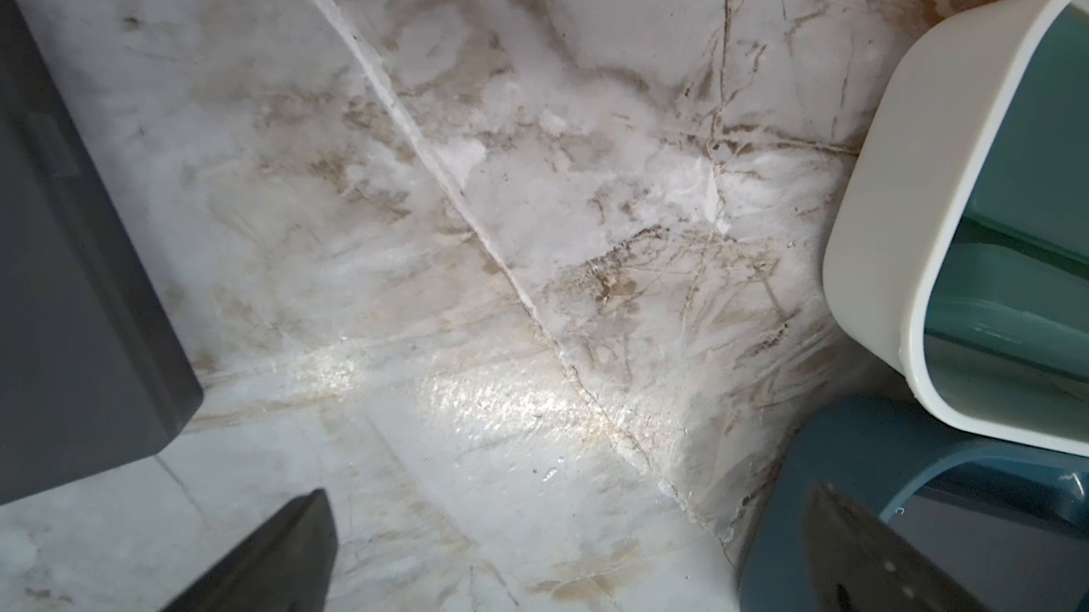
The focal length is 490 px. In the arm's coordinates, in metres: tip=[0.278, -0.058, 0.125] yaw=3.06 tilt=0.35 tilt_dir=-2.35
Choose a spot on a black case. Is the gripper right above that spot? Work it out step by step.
Black case: pixel (39, 381)
Spot straight below the gripper: (506, 313)
Error right in the picture ~ -0.147 m
Error up in the picture ~ 0.000 m
Picture right, in the arm's axes = (cos(yaw), sin(yaw)) = (cos(3.06), sin(3.06)) = (-0.997, 0.082)
Picture up, in the arm's axes = (-sin(yaw), cos(yaw)) = (-0.082, -0.997)
Move = error right * picture right + error up * picture up = -0.147 * (-0.997, 0.082) + 0.000 * (-0.082, -0.997) = (0.147, -0.012) m
Target = tip + move = (0.278, -0.058) + (0.147, -0.012) = (0.425, -0.070) m
Length of the move = sqrt(0.147**2 + (-0.012)**2) = 0.147 m
Lined up (within 0.02 m)? 0.147 >= 0.02, so no
